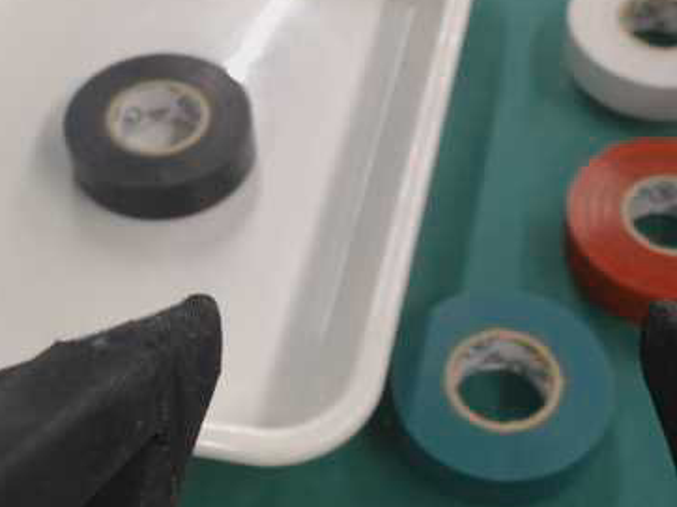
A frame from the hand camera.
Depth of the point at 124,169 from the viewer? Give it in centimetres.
41.5
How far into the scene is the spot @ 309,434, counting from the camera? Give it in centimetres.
33.0
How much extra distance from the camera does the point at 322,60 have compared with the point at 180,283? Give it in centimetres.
6.7
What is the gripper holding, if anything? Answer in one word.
Nothing
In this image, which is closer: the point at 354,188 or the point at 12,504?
point at 12,504
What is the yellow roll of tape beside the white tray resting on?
There is no yellow roll beside the tray; the roll next to it is blue, and it rests on a green surface.
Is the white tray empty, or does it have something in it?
The white tray has a roll of black tape in it.
